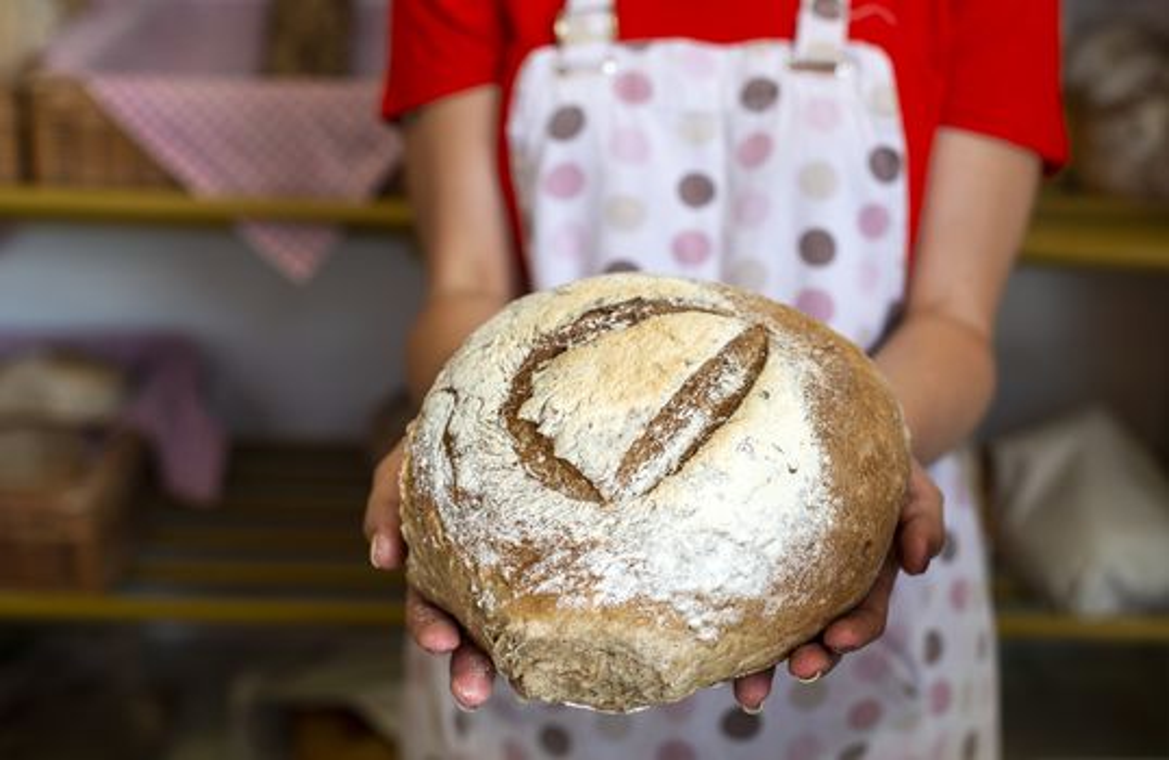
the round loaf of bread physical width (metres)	0.3
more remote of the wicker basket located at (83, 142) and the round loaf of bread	wicker basket
